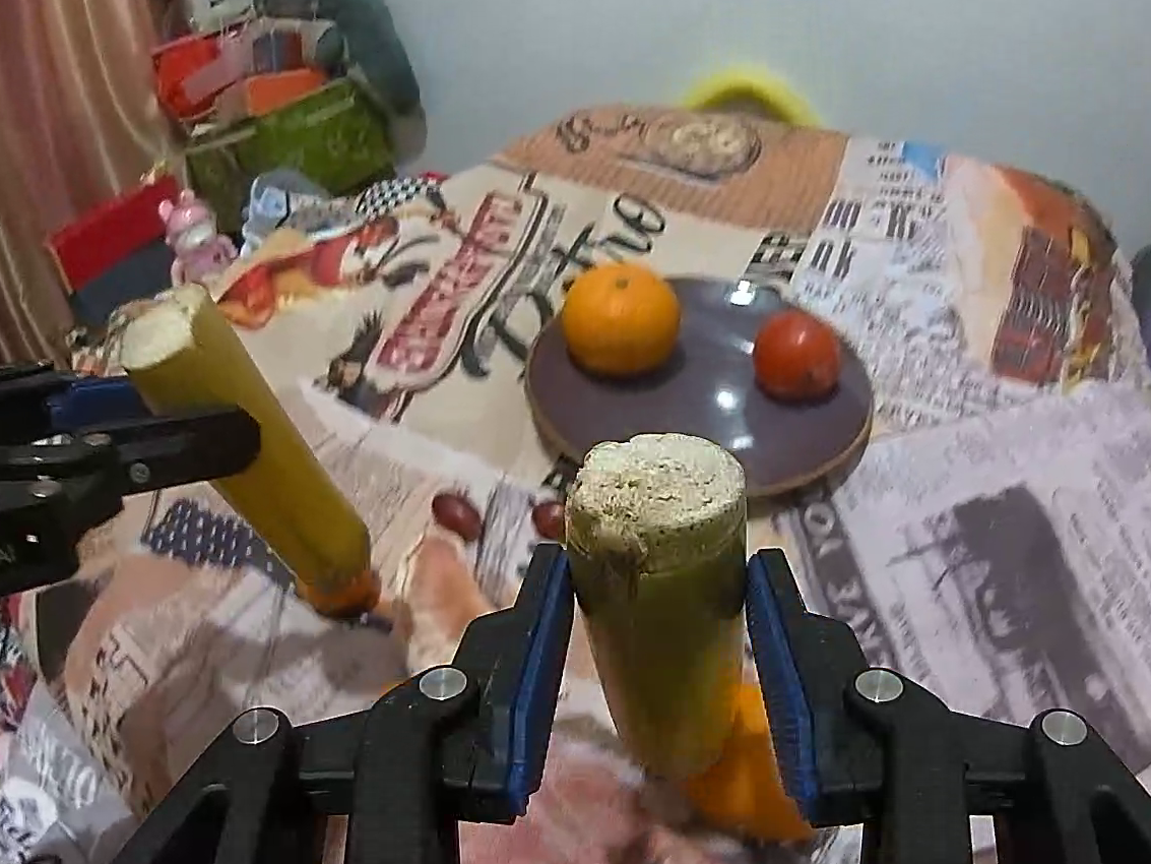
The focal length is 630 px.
how wide the orange @ (x=623, y=311) is, in mm? Approx. 66 millimetres.
Let me know the depth of the dark purple round plate @ (x=786, y=444). Use mm. Approx. 319 millimetres.
How far is it from the orange @ (x=623, y=311) over to the dark purple round plate @ (x=786, y=444), in mm? Approx. 111 millimetres.
